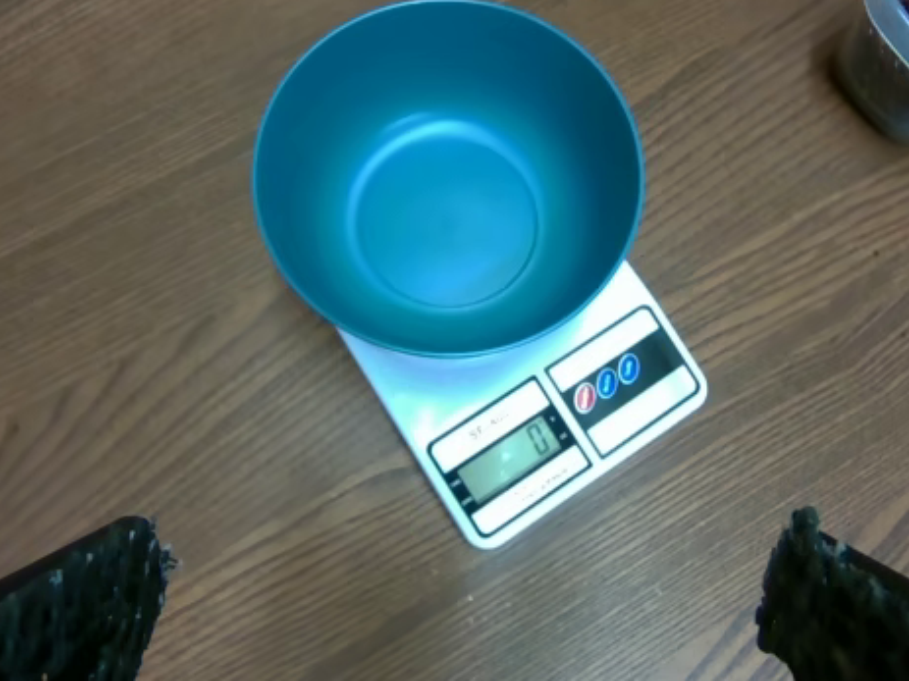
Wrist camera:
<question>Give the two-axis move, ignoring depth, that centers the gripper on the blue bowl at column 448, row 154.</question>
<answer>Left by 1.5 cm, then up by 0.6 cm.</answer>
<question>How far forward is the scale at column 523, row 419, measured from the fingertips along where the gripper points?</question>
<answer>20.5 cm.</answer>
<question>Looking at the image, is the scale situated on the gripper's left or right?</question>
<answer>Right.</answer>
<question>Given the gripper's current pointing direction, how far ahead of the fingertips is the blue bowl?</question>
<answer>27.9 cm.</answer>
